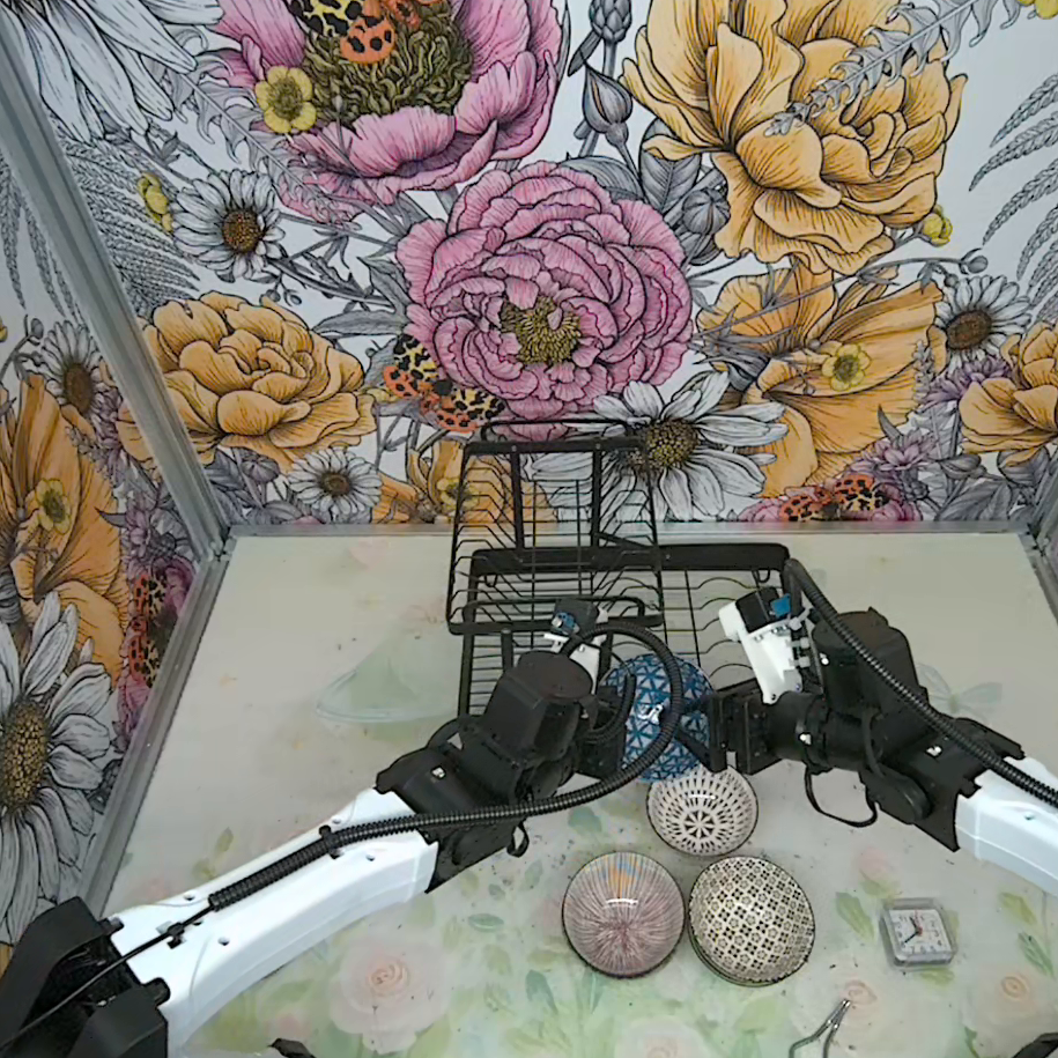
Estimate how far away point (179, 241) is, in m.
0.954
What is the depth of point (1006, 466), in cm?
120.8
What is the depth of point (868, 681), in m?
0.632
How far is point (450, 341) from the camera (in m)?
1.054
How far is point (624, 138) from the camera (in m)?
0.883
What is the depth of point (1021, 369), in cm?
108.7
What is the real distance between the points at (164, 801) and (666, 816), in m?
0.553
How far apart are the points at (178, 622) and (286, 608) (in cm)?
16.9
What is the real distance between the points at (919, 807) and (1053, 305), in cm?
71.8
